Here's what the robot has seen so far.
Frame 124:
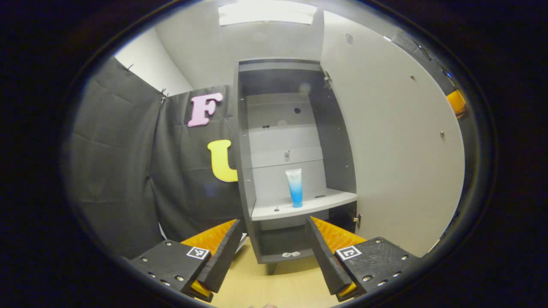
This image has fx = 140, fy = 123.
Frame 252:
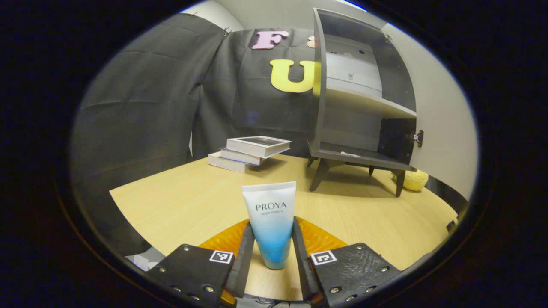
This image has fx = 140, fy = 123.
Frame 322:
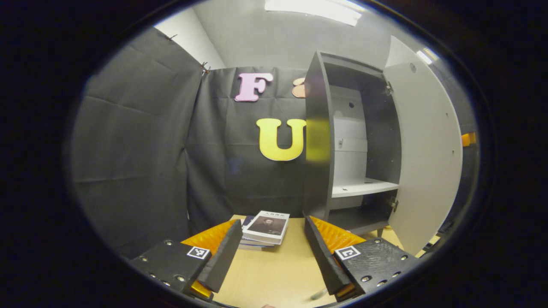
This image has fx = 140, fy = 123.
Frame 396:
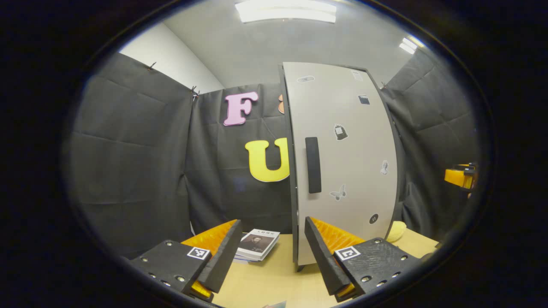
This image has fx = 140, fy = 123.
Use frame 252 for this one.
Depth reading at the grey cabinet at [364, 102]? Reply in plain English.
That's 35.2 cm.
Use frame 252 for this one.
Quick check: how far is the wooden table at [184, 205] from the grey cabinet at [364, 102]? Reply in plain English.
The distance is about 62.8 cm.
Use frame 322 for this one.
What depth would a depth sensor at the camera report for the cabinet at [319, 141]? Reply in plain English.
Somewhere near 52.2 cm.
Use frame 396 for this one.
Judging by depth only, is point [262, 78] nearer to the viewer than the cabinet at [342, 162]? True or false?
false
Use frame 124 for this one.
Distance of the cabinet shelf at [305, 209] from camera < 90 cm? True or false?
true
